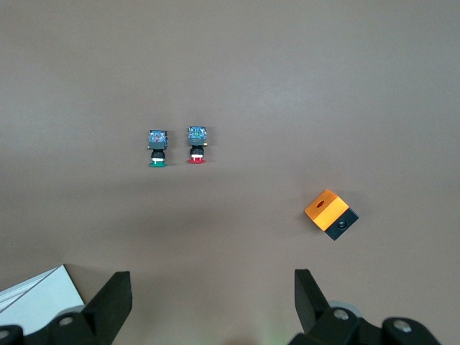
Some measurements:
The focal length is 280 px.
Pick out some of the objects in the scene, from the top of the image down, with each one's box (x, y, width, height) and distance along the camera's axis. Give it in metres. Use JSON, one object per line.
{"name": "small blue robot figurine", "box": [188, 126, 19, 38], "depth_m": 0.598}
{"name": "small blue robot figurine", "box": [147, 130, 20, 37], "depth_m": 0.596}
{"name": "orange and black block", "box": [305, 190, 54, 51], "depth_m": 0.564}

